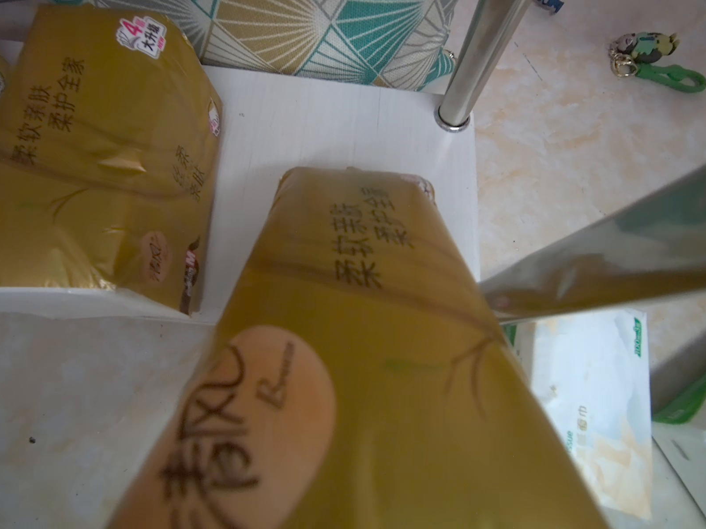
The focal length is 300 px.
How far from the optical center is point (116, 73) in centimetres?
15.2

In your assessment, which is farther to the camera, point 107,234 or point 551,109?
point 551,109

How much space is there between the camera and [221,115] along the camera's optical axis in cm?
23.1

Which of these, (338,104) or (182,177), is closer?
(182,177)

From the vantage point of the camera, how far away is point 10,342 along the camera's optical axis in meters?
0.249

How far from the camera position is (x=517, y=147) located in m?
0.324

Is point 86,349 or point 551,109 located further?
point 551,109

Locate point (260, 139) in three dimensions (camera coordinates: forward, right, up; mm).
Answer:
(236, -73, 93)

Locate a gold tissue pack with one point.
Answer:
(370, 367)

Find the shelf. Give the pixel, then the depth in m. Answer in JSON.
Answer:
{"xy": [329, 120], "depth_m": 0.244}

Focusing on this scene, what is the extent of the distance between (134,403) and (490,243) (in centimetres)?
33.6

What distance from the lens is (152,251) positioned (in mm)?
154

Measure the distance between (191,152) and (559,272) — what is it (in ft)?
0.675

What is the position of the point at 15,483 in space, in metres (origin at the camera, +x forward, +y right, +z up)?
(0.224, -0.243, -0.148)

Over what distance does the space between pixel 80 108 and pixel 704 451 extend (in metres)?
0.438

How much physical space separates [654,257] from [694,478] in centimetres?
29.8

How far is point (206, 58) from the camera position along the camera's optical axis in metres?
0.247

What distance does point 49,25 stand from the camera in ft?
0.513

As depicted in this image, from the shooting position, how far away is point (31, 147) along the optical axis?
0.440ft
